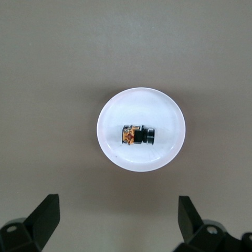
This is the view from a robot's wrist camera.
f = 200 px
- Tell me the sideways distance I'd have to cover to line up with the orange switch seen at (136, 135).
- 1.8 centimetres right
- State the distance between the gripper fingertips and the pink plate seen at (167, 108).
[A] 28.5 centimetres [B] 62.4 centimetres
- [A] 28.5 centimetres
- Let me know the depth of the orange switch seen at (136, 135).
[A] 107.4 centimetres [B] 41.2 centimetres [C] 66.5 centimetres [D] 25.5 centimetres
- [B] 41.2 centimetres
